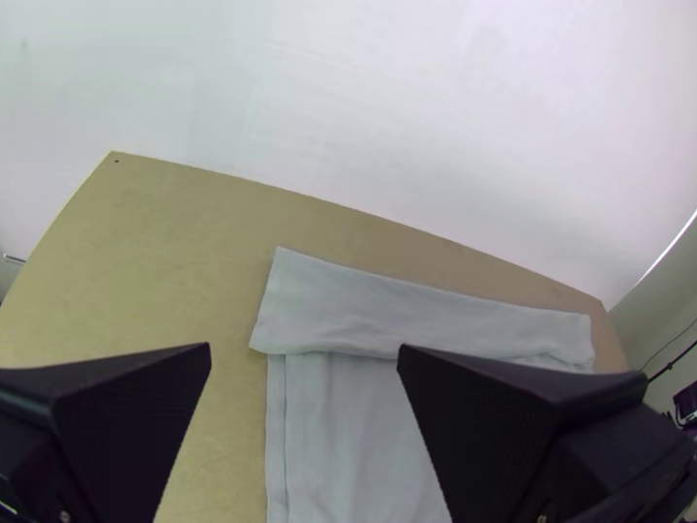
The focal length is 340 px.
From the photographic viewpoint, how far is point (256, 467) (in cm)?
23.6

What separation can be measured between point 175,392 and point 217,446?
0.690 ft

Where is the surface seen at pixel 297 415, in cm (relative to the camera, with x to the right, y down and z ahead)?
(-4.4, 14.3, 28.3)

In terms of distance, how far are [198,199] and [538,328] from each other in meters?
0.60

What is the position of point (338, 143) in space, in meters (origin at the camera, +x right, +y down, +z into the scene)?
(-0.012, -0.171, 0.466)

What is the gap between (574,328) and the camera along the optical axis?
60.3cm

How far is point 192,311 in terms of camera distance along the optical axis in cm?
30.8

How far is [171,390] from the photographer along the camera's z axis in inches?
2.86

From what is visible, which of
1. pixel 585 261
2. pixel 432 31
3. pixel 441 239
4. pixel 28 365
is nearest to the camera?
pixel 28 365

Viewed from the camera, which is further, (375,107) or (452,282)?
(452,282)

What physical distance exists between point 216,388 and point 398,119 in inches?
16.14

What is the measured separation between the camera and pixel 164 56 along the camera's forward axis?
0.33 m

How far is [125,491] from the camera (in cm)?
4.6

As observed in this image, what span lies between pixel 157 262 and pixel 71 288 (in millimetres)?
104

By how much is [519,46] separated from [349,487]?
578 millimetres

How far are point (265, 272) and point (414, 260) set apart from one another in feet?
0.78

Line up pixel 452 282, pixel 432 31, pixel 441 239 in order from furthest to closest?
1. pixel 441 239
2. pixel 452 282
3. pixel 432 31

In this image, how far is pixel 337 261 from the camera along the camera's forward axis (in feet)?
1.44

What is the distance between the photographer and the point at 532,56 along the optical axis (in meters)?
0.37

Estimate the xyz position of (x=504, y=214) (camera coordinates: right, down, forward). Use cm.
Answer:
(29.8, -8.8, 58.2)

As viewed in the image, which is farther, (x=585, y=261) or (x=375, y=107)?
(x=585, y=261)

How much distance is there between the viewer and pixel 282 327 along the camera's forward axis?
33.8cm

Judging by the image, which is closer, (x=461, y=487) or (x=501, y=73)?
(x=461, y=487)
